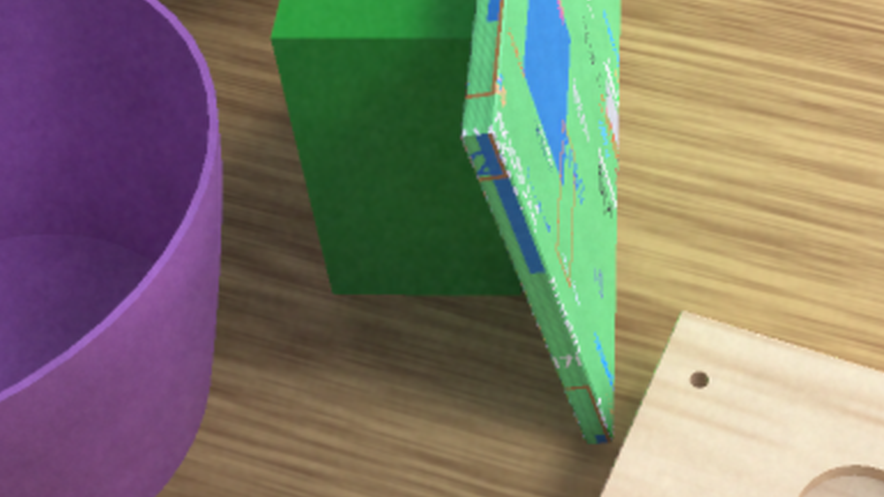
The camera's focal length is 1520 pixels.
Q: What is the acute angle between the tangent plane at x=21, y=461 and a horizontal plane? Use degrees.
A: 79°
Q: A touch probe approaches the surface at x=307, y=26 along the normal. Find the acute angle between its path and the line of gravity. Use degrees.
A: 1°
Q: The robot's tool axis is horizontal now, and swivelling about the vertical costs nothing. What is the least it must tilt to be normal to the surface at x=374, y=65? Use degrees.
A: 0°
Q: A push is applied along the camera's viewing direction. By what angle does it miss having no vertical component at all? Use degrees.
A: 51°
